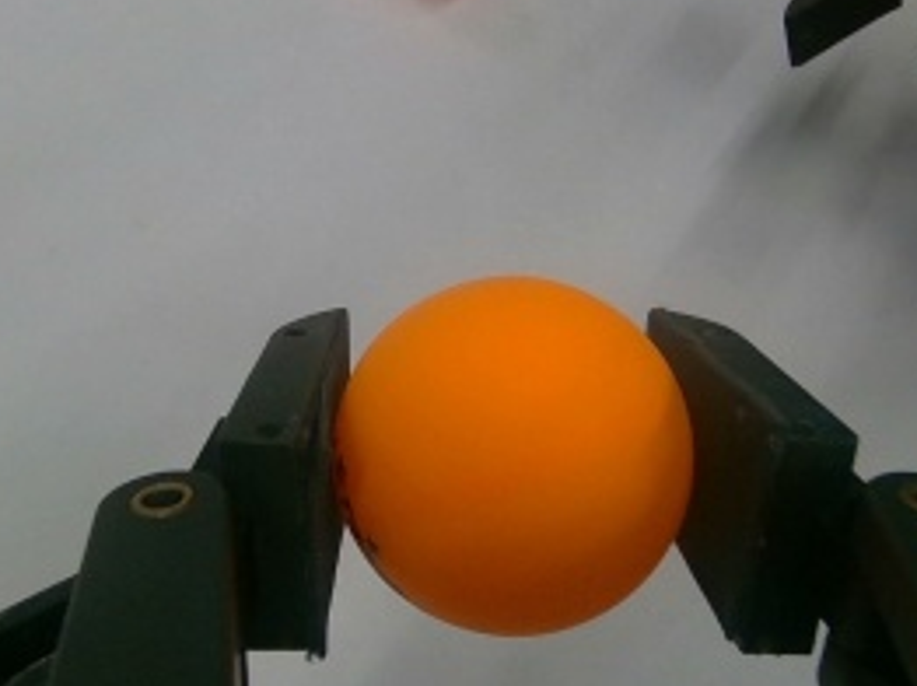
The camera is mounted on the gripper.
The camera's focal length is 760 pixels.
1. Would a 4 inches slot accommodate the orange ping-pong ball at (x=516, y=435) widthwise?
Yes
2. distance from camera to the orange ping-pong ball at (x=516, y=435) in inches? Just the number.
3.1
